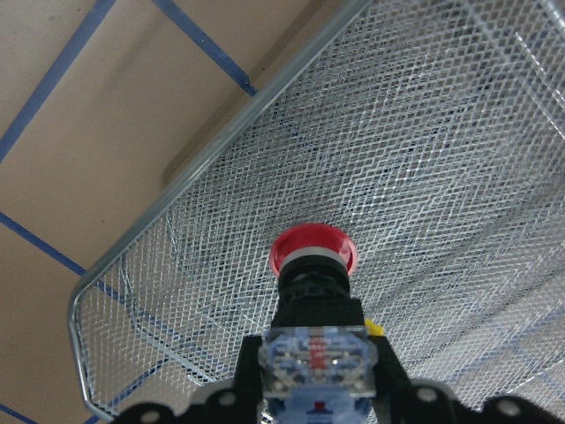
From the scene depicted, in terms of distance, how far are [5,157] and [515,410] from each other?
381mm

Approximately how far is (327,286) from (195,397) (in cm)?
8.1

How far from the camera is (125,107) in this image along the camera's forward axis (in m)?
0.32

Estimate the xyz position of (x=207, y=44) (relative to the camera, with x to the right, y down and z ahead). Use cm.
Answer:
(-5.5, -12.0, 29.3)

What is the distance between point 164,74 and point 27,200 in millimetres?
169

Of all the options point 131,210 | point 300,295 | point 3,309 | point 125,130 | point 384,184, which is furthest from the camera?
point 3,309

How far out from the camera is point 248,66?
0.982ft

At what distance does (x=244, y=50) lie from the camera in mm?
295

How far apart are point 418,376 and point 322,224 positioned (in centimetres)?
15.7

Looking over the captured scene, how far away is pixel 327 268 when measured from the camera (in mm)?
197

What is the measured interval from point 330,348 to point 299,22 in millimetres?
231

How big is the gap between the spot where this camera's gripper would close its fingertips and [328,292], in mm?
30

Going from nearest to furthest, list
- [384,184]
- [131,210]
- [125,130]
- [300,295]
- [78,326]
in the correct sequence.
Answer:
[300,295]
[78,326]
[384,184]
[125,130]
[131,210]

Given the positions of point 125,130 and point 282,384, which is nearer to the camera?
point 282,384

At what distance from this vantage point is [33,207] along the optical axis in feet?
1.17

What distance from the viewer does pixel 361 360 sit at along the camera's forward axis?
0.442 ft

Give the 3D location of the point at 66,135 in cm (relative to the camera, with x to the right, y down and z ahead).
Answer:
(-17.3, -6.1, 32.6)

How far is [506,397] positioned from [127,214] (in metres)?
0.32

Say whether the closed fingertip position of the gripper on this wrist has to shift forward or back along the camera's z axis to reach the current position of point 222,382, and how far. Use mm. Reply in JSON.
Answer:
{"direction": "back", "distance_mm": 35}

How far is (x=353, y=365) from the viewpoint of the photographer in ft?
0.44

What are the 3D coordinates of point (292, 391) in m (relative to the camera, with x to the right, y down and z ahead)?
(0.003, 0.058, 0.132)

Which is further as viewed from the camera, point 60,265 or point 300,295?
point 60,265

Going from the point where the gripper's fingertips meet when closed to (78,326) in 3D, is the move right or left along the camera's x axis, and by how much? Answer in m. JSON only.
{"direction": "left", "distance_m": 0.114}

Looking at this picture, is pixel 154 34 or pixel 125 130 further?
pixel 125 130

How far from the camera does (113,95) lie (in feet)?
1.02

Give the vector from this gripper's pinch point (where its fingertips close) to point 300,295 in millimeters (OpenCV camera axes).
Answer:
(-5, -22, 16)

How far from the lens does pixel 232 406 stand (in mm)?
108
